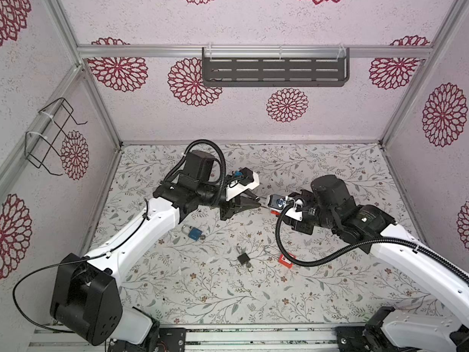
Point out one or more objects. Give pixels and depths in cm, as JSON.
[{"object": "black padlock", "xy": [243, 257], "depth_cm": 90.7}, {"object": "blue padlock", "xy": [195, 233], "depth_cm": 95.7}]
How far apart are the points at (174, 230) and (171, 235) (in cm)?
1.9
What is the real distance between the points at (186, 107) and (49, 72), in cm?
46.3
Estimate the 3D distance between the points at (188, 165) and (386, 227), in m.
0.415
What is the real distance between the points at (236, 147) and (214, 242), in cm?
44.1
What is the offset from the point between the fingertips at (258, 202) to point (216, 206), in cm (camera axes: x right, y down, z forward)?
-10.7, 0.1, -6.0
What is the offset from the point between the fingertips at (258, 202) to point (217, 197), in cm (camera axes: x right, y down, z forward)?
-10.3, -2.2, -7.3
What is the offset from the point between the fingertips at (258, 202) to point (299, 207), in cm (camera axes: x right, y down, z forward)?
8.5, -0.1, -10.2
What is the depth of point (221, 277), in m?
0.872
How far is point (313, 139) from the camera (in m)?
1.275
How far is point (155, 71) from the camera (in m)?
1.018
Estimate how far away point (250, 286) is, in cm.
85.7
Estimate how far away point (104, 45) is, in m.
0.930
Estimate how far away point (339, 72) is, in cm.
95.0
